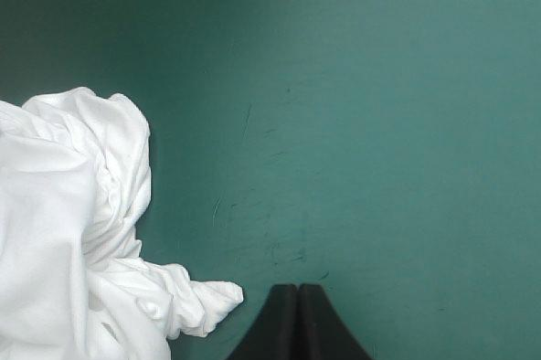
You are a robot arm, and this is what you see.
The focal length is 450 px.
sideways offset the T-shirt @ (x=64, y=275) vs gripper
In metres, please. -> Roughly 0.155 m to the left.
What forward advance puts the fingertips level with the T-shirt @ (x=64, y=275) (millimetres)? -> Looks like 165 mm.
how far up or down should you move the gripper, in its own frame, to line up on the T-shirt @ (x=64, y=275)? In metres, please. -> It's 0.084 m down.
